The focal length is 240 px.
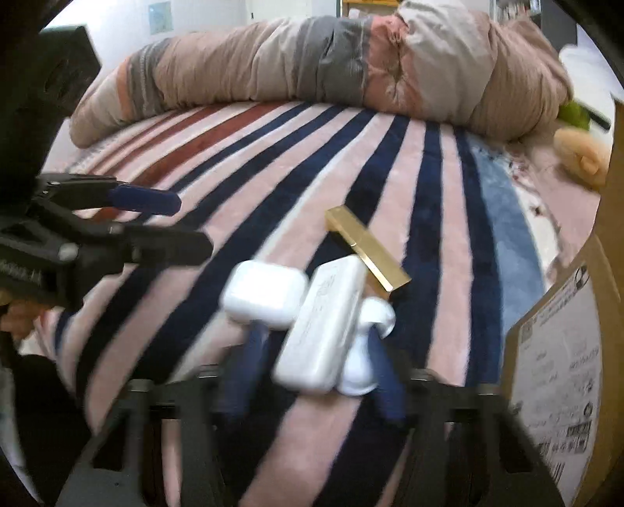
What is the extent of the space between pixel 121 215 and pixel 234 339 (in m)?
0.230

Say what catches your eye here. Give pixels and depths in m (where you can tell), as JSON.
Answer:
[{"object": "cardboard box", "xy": [577, 351]}, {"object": "white earbud case", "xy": [265, 297], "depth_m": 0.142}, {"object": "flat white charger box", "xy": [324, 332], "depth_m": 0.115}, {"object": "rolled duvet", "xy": [332, 70], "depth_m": 0.364}, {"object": "gold bar-shaped box", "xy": [366, 249], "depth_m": 0.162}]

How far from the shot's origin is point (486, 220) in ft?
0.679

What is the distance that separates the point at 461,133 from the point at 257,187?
453 mm

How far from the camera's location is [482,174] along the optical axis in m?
0.272

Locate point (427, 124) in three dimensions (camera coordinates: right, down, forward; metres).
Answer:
(0.240, -0.295, 0.394)

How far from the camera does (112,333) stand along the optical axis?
13.4 centimetres

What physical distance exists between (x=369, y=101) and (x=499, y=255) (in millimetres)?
416

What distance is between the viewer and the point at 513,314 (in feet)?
0.458

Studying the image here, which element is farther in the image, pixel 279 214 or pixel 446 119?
pixel 446 119

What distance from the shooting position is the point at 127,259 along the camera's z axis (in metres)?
0.070

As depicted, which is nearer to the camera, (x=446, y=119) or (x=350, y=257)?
(x=350, y=257)

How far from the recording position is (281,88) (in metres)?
0.425

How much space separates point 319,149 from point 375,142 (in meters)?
0.091

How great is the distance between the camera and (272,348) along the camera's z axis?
5.32 inches

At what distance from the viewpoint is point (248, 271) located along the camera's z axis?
15.3cm

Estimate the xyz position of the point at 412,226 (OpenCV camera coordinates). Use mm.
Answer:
(90, -35, 199)

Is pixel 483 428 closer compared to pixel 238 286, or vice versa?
pixel 483 428
